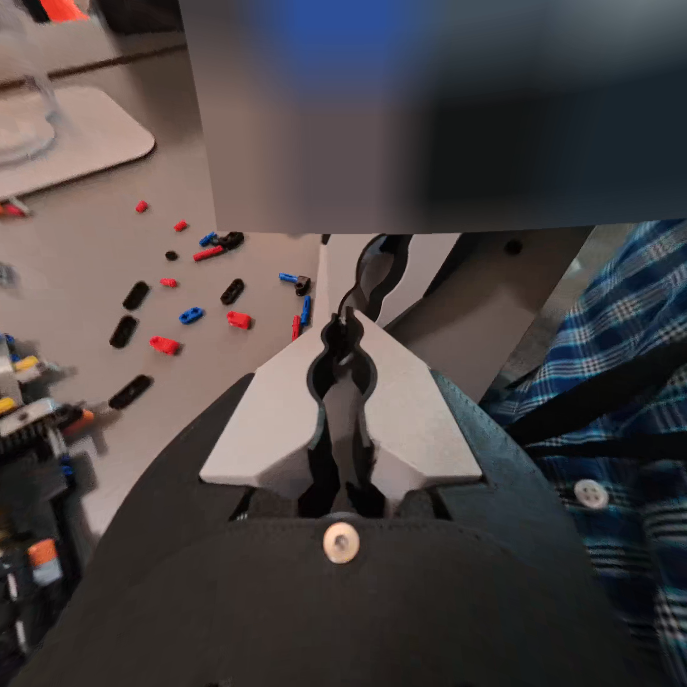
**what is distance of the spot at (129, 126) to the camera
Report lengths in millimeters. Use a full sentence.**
The distance from the camera to the spot at (129, 126) comes out to 301 mm.

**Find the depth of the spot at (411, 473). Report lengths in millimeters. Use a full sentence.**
In this image, the depth of the spot at (411, 473) is roughly 64 mm.

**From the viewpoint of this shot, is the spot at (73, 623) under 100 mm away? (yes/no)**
Yes

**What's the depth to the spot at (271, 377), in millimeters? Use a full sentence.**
In this image, the depth of the spot at (271, 377) is roughly 91 mm.

